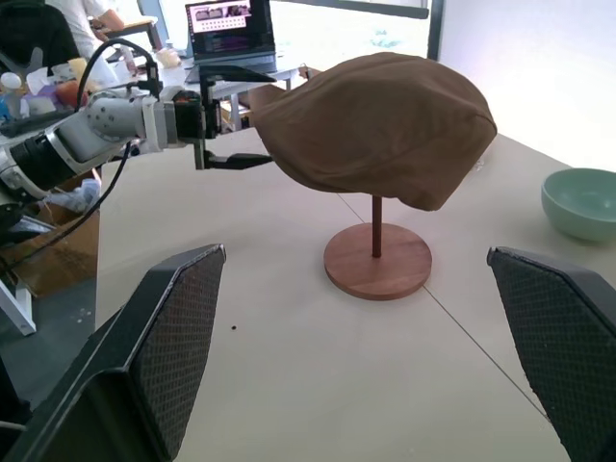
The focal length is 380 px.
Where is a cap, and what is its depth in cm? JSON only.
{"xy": [374, 124], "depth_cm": 33.6}
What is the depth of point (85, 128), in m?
0.41
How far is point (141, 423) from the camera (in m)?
0.06
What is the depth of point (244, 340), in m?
0.41
